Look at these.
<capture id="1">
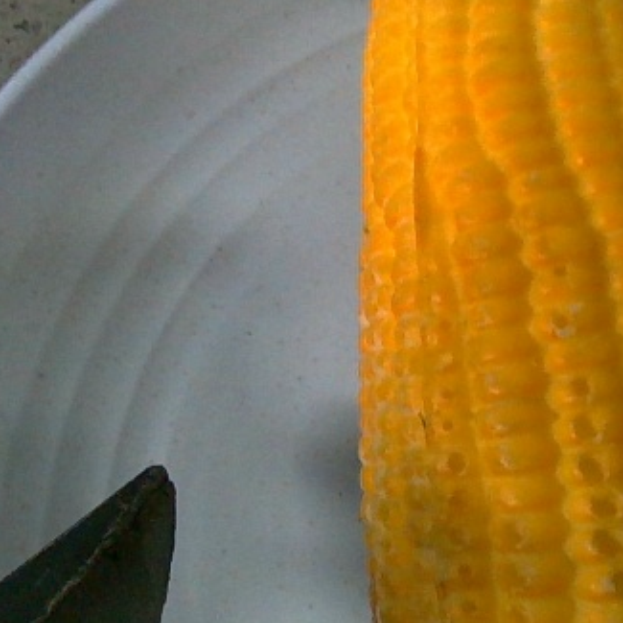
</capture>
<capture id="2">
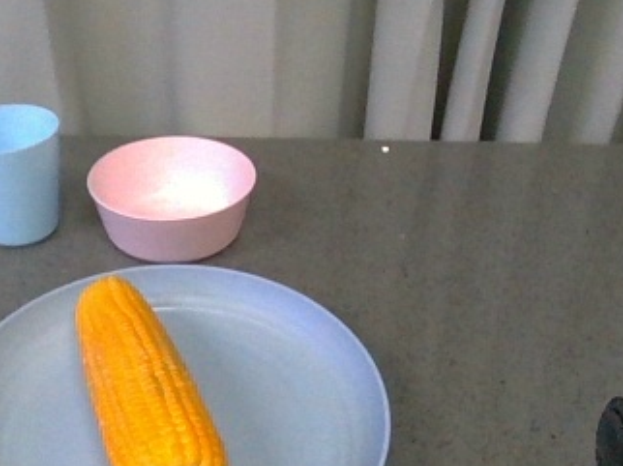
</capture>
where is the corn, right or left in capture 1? right
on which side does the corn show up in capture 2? left
